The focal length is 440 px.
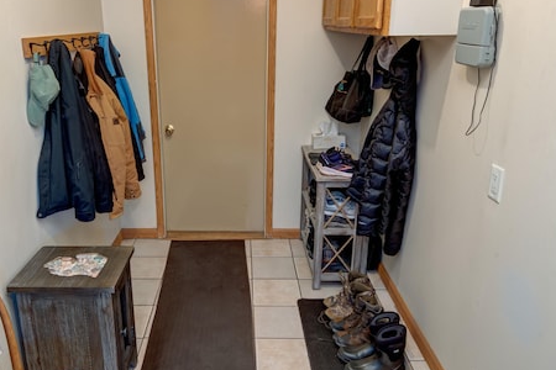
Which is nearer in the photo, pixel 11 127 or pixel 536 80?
pixel 536 80

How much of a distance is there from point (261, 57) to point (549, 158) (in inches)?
87.0

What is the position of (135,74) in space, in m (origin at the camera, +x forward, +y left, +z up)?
(3.11, 1.04, 0.81)

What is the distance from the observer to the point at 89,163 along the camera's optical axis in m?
2.17

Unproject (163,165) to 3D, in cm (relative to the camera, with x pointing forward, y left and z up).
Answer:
(339, 90, 15)

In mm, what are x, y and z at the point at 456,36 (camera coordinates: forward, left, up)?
(1951, -753, 636)

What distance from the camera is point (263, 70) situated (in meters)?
3.25

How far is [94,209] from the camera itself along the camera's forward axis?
87.8 inches

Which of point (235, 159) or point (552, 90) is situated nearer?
point (552, 90)

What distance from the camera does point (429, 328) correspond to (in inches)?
91.0

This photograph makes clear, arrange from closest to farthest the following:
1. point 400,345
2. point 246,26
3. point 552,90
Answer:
point 552,90 → point 400,345 → point 246,26

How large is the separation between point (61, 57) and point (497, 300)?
2.13 meters

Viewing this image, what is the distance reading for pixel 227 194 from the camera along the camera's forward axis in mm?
3509

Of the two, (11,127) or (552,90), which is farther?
(11,127)

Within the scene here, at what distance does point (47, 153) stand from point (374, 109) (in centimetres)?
210

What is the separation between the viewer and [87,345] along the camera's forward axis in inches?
71.9

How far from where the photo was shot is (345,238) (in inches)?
117

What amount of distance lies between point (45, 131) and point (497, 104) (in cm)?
195

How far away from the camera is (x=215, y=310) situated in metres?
2.71

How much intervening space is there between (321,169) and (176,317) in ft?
4.11

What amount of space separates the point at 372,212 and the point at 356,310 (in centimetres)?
54

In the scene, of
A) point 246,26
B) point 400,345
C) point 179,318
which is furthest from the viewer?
point 246,26

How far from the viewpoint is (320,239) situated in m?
2.83
